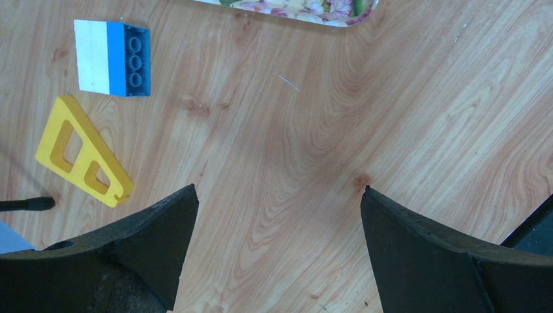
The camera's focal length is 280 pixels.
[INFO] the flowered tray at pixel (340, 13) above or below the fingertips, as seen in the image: above
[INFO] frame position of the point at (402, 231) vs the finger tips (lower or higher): lower
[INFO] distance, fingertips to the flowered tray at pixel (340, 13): 153 mm
